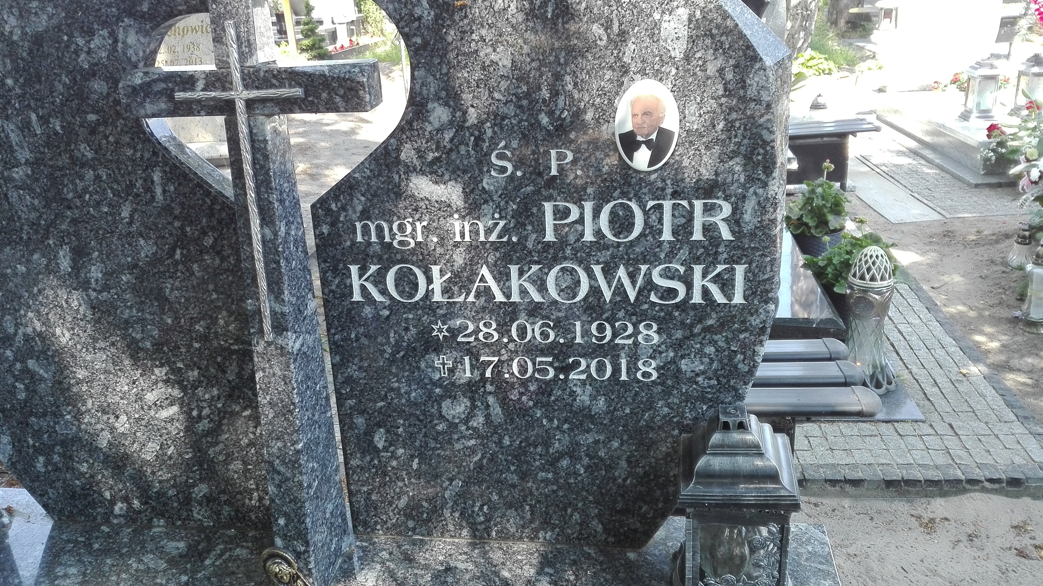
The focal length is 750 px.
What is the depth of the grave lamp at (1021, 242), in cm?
311.1
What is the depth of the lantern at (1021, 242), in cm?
311.1
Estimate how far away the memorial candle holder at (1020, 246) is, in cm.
311.1
